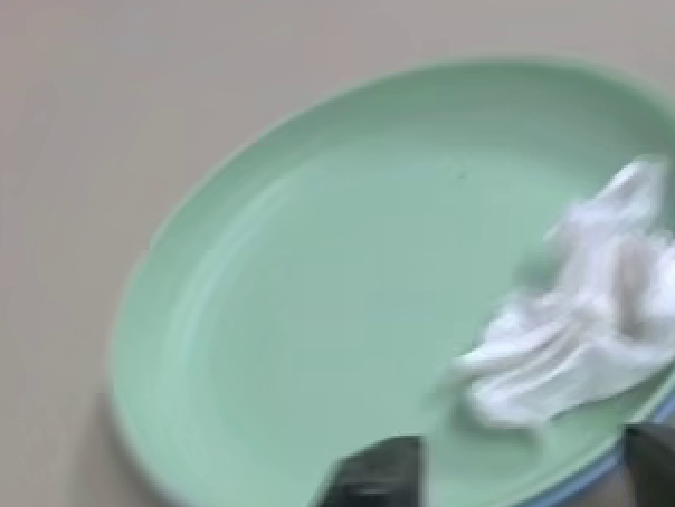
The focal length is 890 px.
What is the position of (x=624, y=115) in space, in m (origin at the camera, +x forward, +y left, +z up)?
(0.275, -0.090, 0.043)

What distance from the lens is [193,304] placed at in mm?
310

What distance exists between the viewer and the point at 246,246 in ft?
1.068

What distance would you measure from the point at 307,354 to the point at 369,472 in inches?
7.67

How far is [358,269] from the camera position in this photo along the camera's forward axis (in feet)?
0.986

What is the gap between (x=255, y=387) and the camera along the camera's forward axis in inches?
10.71

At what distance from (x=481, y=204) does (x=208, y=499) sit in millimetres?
134

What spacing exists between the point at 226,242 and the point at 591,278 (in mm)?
145

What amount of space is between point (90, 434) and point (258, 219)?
0.097 metres

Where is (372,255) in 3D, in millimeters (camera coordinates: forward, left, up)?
(303, -12, -1)

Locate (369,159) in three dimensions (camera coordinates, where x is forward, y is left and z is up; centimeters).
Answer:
(34.1, -1.3, 3.5)

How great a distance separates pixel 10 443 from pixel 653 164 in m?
0.227

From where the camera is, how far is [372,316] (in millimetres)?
282

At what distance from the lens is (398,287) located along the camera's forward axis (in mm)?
286

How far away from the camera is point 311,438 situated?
0.247 metres

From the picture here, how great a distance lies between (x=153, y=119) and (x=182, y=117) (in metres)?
0.017

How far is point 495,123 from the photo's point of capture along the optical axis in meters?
0.323

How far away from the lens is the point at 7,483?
11.46 inches
